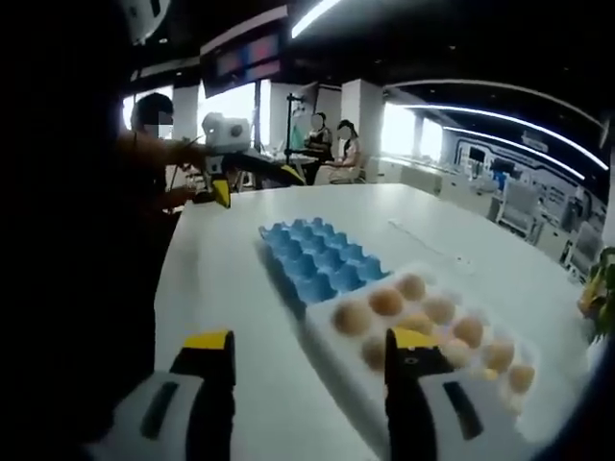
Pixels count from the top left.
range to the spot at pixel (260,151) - 88.8 centimetres.
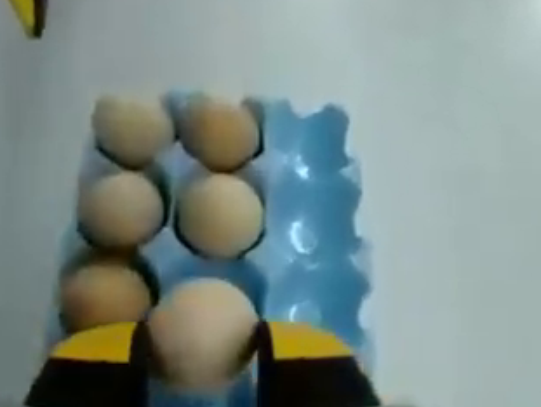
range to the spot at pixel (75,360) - 7.5 centimetres.
